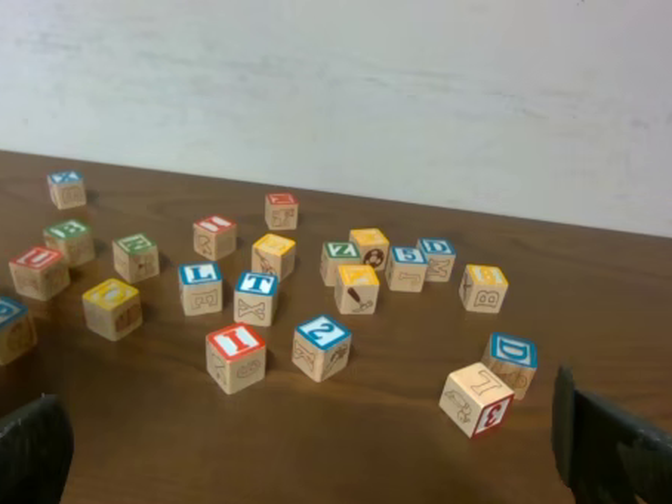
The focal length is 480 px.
- Along the direction of approach, how far does the cube at (478, 395) lie ahead of the tips?
- Roughly 16.6 centimetres
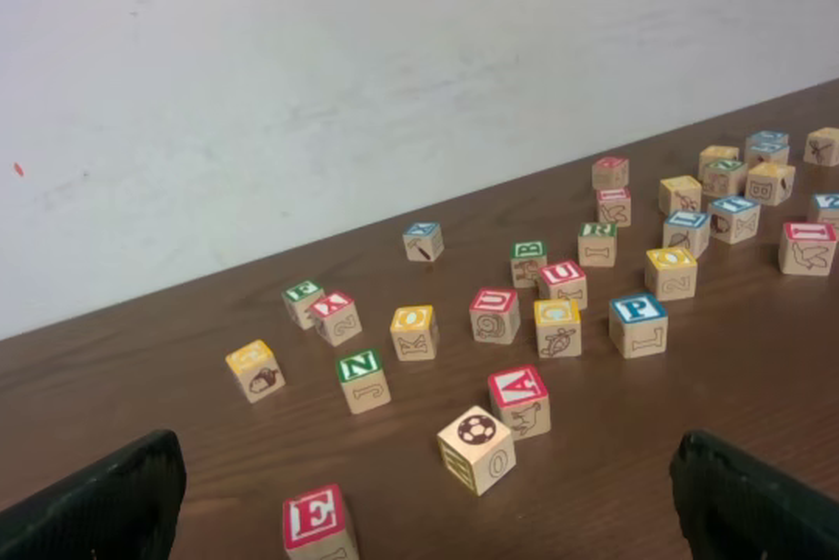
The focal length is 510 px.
- Along the direction of approach, how far does the cube at (476, 436) lie ahead of the tips?
- Roughly 14.0 centimetres
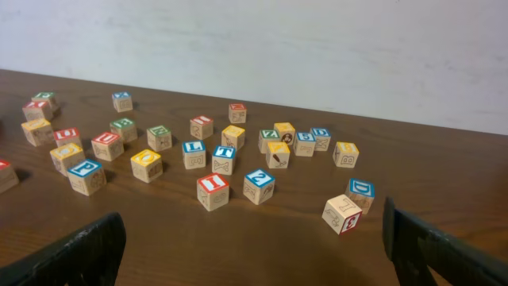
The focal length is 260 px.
- Along the direction of approach, how far does the cube at (341, 217) lie ahead of the tips?
- Roughly 16.0 centimetres
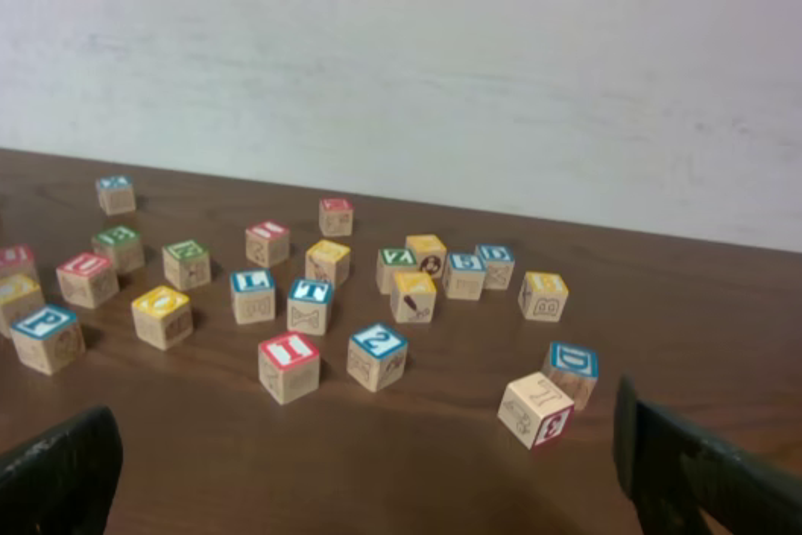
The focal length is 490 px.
- Along the direction of approach, how far does the cube at (287, 351) lie ahead of the tips?
- Roughly 19.5 centimetres
